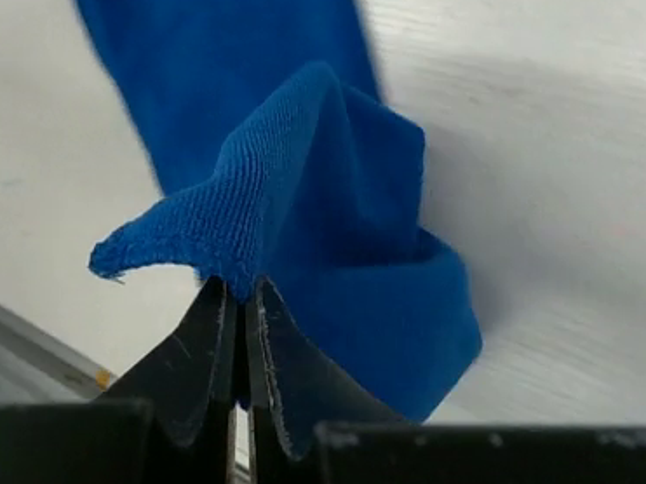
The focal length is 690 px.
[request] If I'm looking through this camera, how far away is the surface at [457, 387]? A rough figure will do.
[reply] 322 mm
[request] If I'm looking through this camera, how far away is the surface at [289, 350]? A rough figure will do.
[reply] 100 mm
[request] If I'm looking through this camera, how far away is the surface at [565, 32]? A rough figure will do.
[reply] 296 mm
